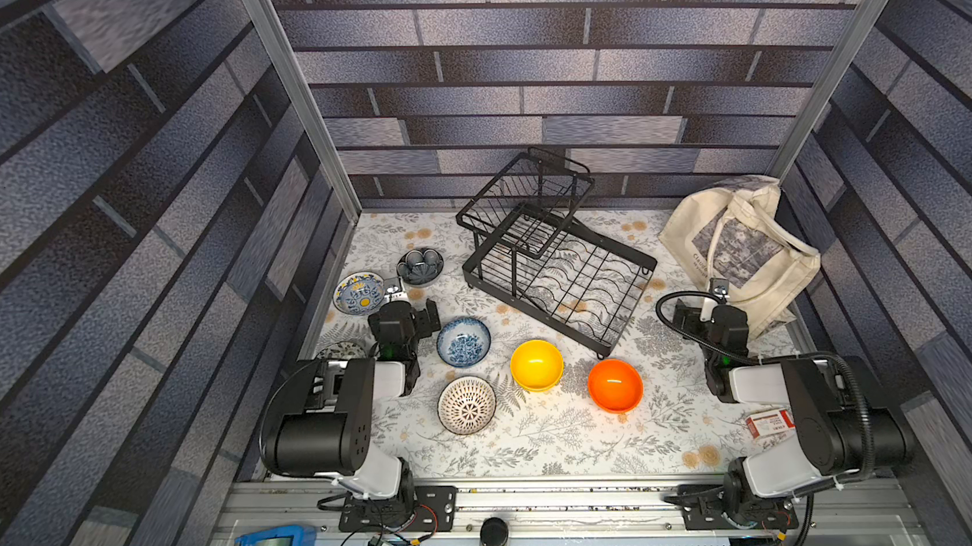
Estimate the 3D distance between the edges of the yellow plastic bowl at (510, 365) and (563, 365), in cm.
11.5
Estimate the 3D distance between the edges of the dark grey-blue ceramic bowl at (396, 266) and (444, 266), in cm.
12.3
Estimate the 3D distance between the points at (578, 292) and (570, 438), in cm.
35.0
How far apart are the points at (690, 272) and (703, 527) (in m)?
0.564
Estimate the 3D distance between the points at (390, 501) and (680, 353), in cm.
65.5
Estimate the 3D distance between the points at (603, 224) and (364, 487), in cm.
87.4
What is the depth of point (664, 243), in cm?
115.7
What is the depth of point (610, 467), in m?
0.803
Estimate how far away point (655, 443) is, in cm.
83.0
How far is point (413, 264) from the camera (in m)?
1.078
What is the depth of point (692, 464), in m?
0.803
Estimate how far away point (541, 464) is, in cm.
80.4
